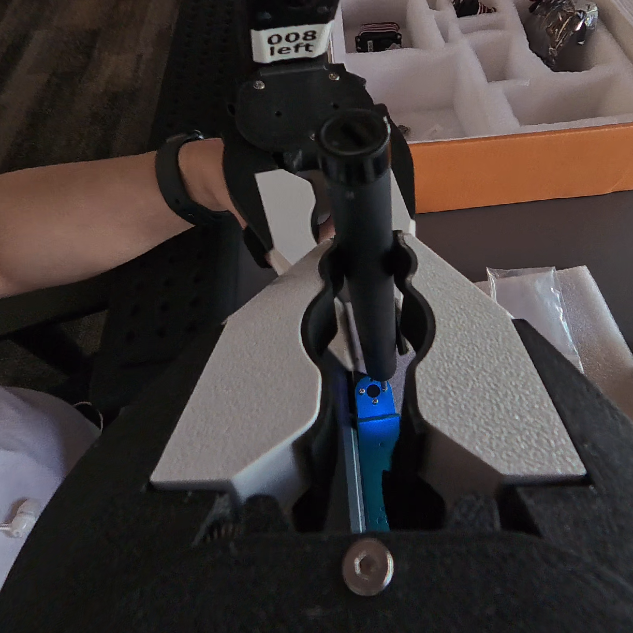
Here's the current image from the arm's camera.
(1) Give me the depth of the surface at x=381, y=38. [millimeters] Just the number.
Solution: 451
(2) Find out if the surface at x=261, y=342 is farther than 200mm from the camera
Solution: no
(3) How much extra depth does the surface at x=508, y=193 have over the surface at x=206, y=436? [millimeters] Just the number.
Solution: 275
